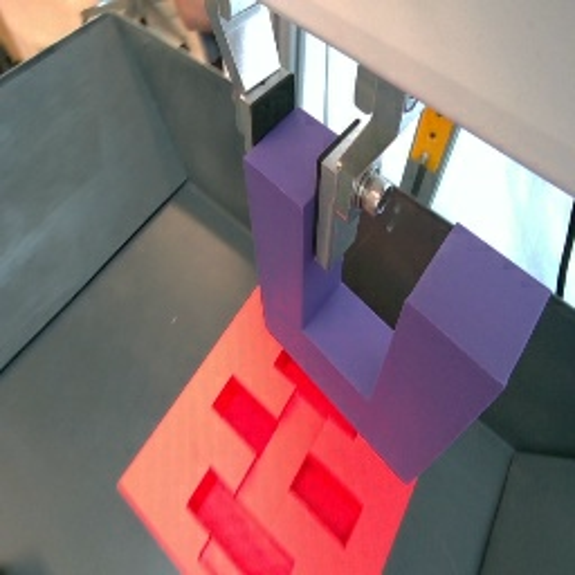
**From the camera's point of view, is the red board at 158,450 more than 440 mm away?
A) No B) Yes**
A

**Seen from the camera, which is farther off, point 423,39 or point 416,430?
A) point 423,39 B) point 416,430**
B

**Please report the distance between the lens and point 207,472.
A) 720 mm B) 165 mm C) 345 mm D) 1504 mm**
C

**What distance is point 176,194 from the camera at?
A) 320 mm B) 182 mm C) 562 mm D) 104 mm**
C

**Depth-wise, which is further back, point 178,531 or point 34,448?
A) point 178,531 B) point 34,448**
B

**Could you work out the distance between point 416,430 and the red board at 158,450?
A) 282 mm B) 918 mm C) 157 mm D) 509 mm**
A

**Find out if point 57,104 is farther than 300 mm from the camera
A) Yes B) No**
A

